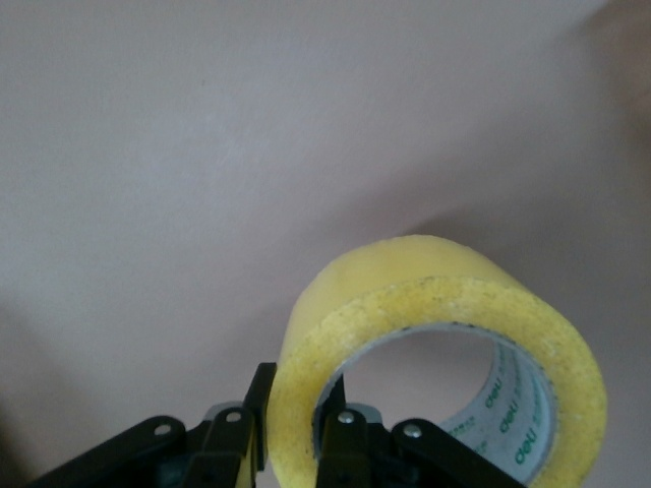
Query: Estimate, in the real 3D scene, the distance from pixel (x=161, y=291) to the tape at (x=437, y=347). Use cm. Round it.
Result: 21
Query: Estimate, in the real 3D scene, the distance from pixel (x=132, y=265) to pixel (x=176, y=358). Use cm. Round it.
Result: 8
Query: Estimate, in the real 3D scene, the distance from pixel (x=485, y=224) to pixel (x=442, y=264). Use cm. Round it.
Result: 16
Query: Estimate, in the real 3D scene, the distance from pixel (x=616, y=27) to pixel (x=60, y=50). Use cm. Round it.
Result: 36
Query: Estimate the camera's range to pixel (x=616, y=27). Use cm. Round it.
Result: 23
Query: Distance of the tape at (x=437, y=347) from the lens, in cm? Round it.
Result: 28
